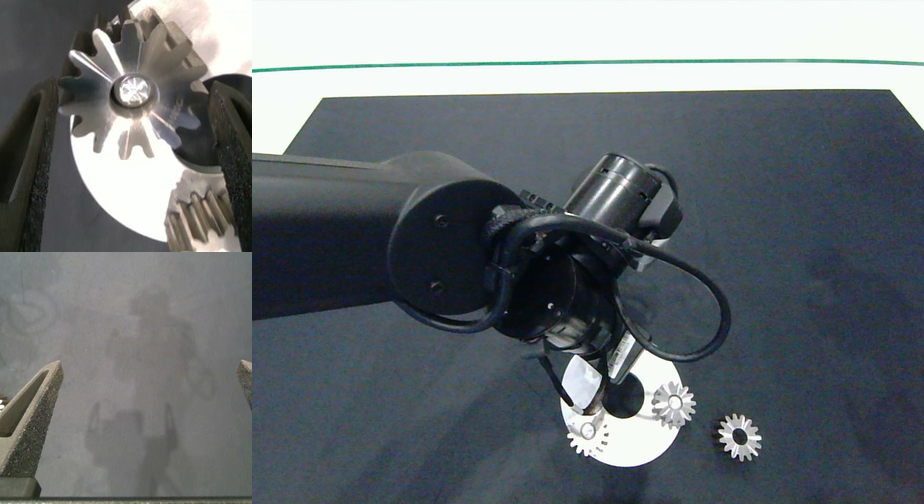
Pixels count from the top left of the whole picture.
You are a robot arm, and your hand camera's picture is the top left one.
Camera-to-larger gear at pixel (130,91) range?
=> 0.12m
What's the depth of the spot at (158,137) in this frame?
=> 0.13m
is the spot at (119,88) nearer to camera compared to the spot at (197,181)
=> yes
